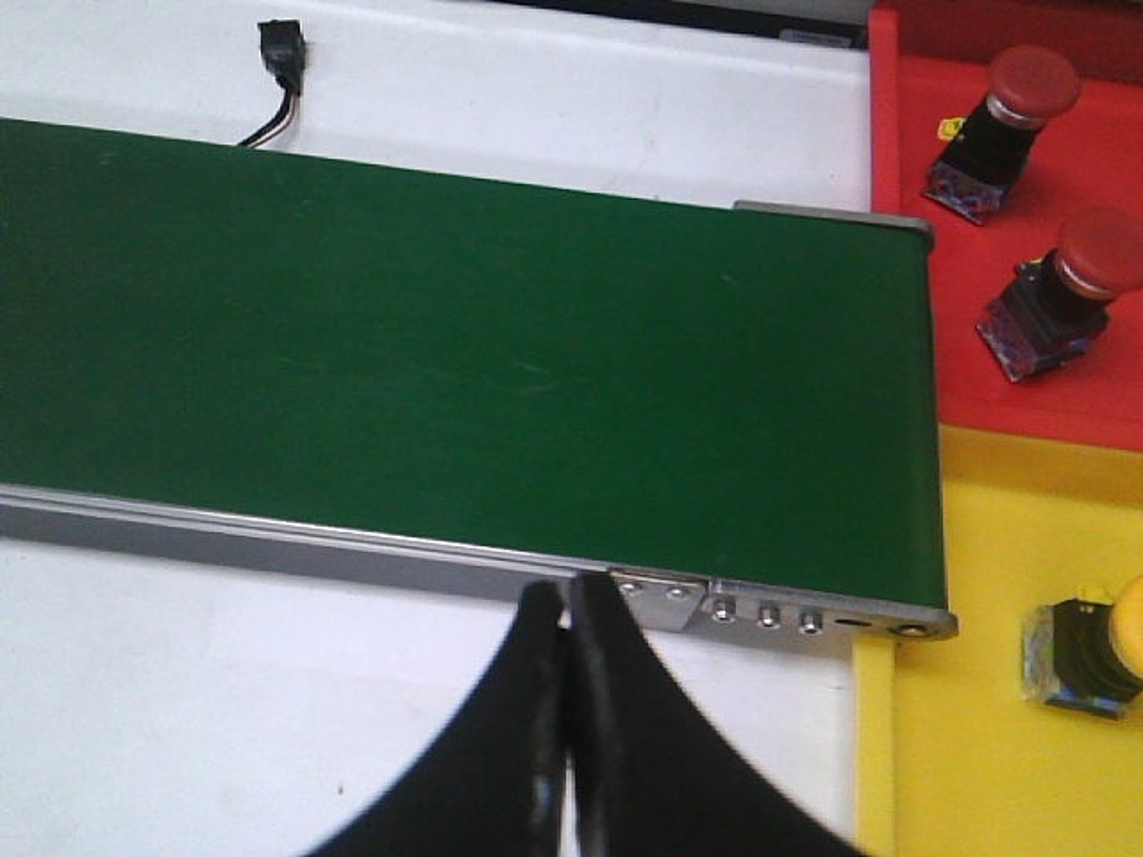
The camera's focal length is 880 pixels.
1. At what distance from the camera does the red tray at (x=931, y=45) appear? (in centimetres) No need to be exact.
It's 47 centimetres away.
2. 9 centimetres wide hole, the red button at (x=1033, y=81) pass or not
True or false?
True
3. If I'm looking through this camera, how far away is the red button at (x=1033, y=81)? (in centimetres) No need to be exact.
Estimated at 37 centimetres.
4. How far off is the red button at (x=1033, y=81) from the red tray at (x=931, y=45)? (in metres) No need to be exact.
Best guess: 0.12 metres.
